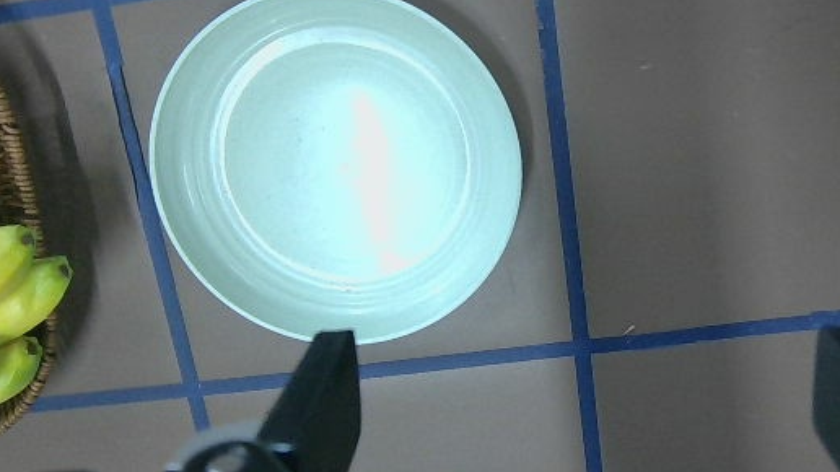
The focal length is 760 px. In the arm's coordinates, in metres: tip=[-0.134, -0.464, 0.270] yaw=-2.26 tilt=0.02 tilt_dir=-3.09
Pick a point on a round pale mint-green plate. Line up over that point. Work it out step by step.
Round pale mint-green plate: pixel (336, 163)
Where the gripper would land: (554, 122)
Error right in the image ~ -0.122 m
Error up in the image ~ -0.020 m
Image right, in the arm's axes = (cos(yaw), sin(yaw)) = (cos(-2.26), sin(-2.26)) = (-0.636, -0.772)
Image up, in the arm's axes = (-sin(yaw), cos(yaw)) = (0.772, -0.636)
Move = error right * image right + error up * image up = -0.122 * (-0.636, -0.772) + (-0.020) * (0.772, -0.636) = (0.062, 0.107) m
New position = tip + move = (-0.134, -0.464) + (0.062, 0.107) = (-0.072, -0.357) m
Distance to move = sqrt(0.062**2 + 0.107**2) = 0.124 m
Already lined up (within 0.02 m)? 0.124 >= 0.02, so no
